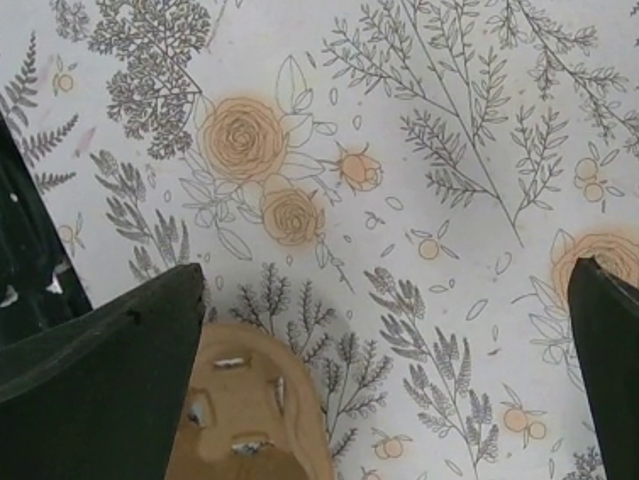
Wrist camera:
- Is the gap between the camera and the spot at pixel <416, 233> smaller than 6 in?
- No.
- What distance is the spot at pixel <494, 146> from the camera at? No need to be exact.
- Somewhere near 11 in.
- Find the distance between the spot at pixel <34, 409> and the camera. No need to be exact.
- Roughly 3 in.
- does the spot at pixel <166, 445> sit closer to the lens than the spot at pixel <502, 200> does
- Yes.
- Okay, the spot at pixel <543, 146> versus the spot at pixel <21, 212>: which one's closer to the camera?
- the spot at pixel <543, 146>
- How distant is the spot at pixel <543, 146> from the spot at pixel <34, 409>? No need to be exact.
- Best guess: 9 in.
